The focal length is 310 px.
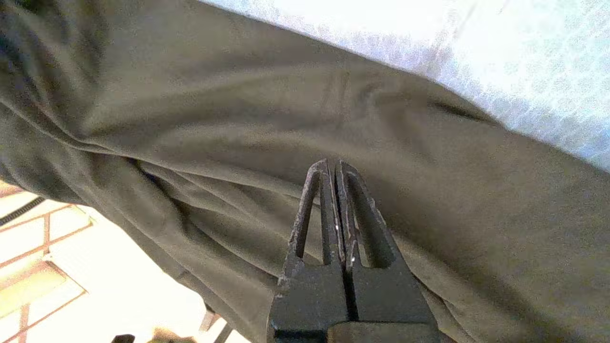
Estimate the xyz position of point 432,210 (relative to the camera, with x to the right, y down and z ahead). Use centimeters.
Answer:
(6.0, 1.8, 14.6)

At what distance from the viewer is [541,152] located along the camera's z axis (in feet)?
0.412

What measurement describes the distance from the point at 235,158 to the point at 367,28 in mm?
98

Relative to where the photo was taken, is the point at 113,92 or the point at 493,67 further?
the point at 113,92

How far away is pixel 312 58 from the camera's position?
6.06 inches

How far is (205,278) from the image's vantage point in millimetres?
213

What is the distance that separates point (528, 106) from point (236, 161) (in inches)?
5.71

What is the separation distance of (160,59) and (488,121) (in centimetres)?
18.3

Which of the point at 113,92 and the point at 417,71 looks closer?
the point at 417,71

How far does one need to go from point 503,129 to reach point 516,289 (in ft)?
0.241

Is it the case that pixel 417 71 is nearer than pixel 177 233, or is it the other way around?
pixel 417 71

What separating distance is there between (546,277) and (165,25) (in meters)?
0.236

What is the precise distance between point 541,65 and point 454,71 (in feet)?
0.105

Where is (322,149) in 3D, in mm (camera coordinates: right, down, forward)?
(8, -12, 158)

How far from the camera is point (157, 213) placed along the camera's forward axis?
20.7cm

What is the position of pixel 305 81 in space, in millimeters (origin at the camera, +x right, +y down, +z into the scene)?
(-1, -47, 158)

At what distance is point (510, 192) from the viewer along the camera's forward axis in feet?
0.432

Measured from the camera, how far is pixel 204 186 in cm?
18.7

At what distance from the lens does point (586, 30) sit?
0.372 feet

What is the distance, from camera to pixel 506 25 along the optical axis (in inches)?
4.85

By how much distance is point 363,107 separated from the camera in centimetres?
14.8
